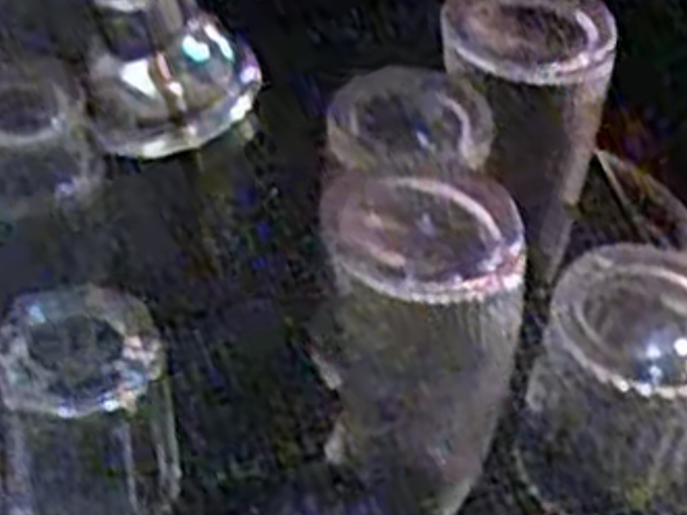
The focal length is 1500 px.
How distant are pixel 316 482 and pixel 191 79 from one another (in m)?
0.179

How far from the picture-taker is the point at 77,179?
24.60 inches

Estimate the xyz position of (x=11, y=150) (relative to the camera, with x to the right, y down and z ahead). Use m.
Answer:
(-0.133, -0.043, 0.606)

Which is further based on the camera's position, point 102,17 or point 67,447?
point 102,17

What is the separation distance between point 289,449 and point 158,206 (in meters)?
0.120

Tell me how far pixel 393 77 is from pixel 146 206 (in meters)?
0.119

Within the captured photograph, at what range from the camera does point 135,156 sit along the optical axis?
0.629 meters

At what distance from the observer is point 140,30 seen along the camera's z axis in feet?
2.032

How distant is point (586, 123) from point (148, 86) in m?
0.198

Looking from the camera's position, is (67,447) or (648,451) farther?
(648,451)

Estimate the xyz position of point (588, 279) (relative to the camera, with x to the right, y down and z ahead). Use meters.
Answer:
(0.100, 0.009, 0.613)

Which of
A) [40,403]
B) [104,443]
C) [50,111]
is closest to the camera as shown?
[40,403]

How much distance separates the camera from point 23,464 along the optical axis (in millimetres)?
544

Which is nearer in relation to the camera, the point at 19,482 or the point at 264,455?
the point at 19,482

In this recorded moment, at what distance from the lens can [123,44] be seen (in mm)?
622

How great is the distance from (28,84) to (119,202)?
65mm

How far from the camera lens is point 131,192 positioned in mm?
637

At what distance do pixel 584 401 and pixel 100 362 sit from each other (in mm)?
220

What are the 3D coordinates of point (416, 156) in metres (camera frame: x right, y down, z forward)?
(0.028, -0.038, 0.575)

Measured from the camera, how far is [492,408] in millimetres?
630

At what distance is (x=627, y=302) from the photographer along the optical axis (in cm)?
61.9

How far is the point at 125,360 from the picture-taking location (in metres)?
0.517

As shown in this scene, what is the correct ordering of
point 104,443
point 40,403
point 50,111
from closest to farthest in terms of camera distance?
point 40,403, point 104,443, point 50,111
